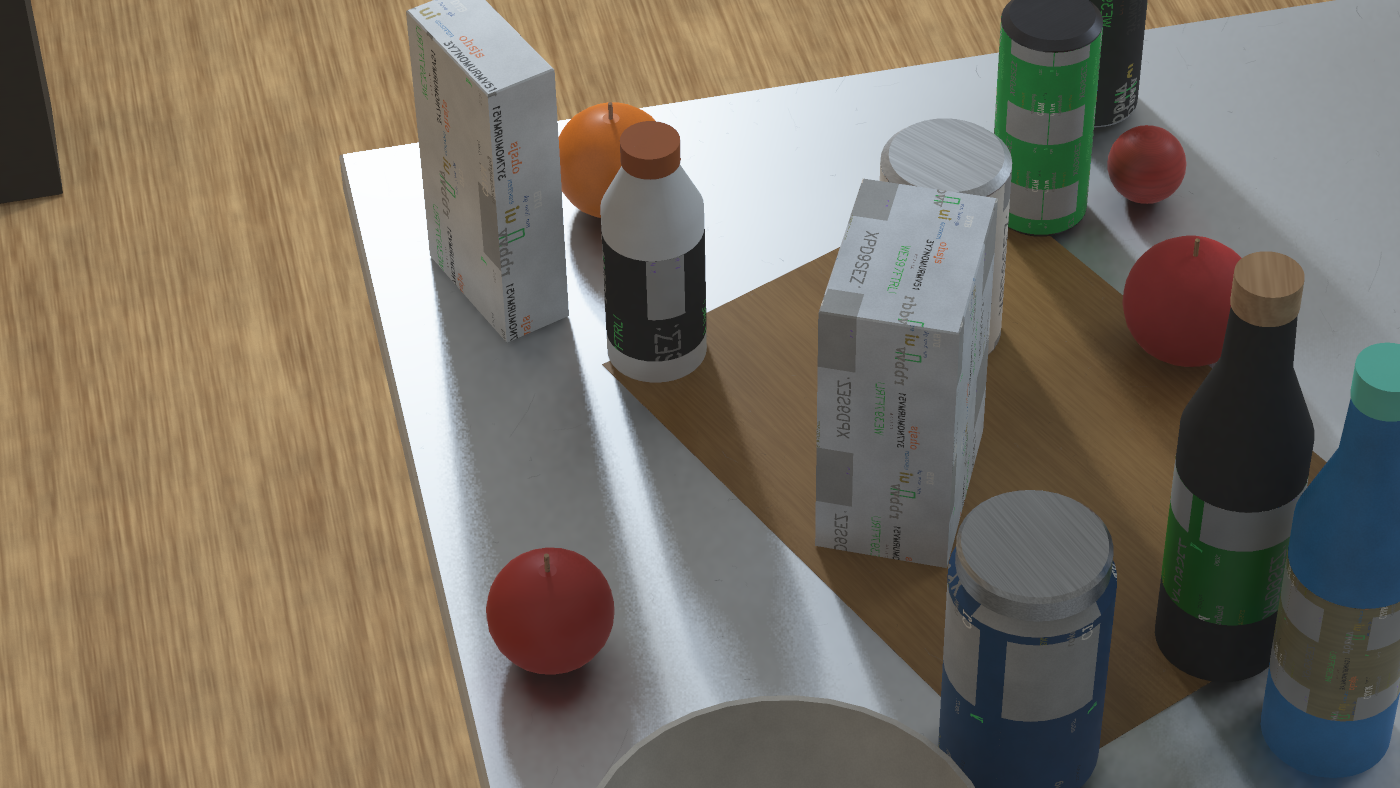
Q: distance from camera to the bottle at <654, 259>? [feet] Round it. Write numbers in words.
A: Five feet.
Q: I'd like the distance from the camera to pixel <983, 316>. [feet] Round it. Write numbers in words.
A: Five feet.
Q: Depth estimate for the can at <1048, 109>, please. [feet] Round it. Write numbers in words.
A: Six feet.
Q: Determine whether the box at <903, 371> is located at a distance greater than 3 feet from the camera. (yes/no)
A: Yes.
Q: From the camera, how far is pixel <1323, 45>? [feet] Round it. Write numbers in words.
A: Six feet.
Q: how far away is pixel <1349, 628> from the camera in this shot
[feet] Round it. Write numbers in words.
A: Five feet.
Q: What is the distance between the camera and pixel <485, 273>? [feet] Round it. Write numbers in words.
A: Six feet.
